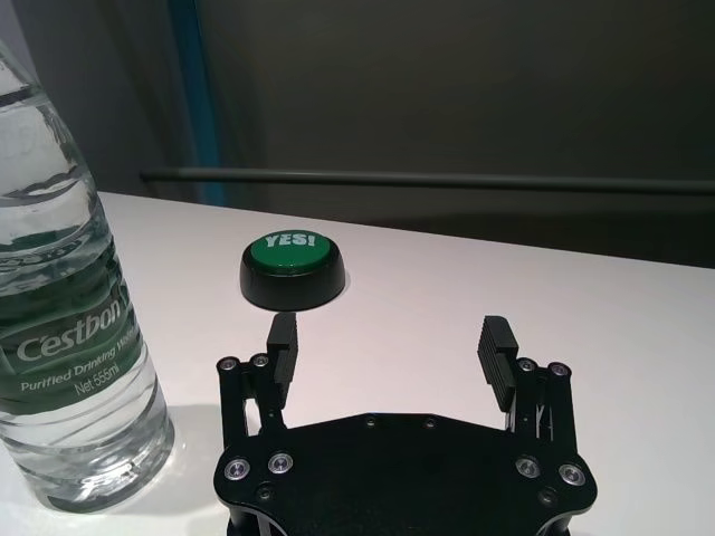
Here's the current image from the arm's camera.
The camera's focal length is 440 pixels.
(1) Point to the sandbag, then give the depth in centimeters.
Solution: no sandbag in view
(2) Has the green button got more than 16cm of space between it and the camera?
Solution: yes
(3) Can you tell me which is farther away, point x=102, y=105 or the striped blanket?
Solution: not visible
